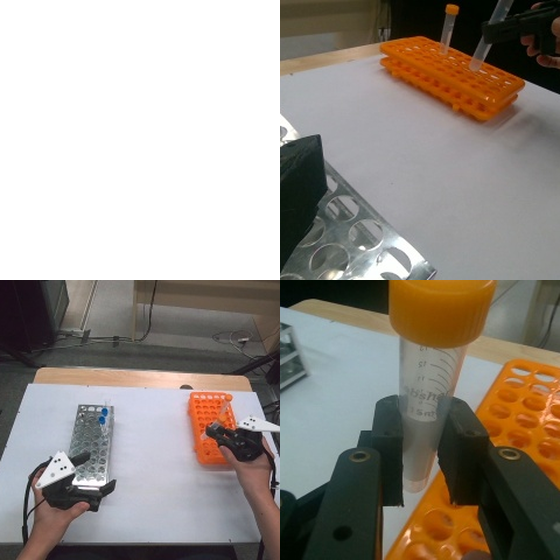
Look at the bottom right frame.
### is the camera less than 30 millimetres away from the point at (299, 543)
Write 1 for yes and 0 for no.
0

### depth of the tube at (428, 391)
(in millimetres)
Its depth is about 72 millimetres.

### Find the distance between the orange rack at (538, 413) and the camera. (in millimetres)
Looks like 217 millimetres.

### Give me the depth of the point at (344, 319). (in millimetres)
Its depth is about 519 millimetres.

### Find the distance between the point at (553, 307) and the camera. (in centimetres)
Around 132.7 centimetres.

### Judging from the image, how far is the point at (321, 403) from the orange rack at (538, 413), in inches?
About 9.4 inches.

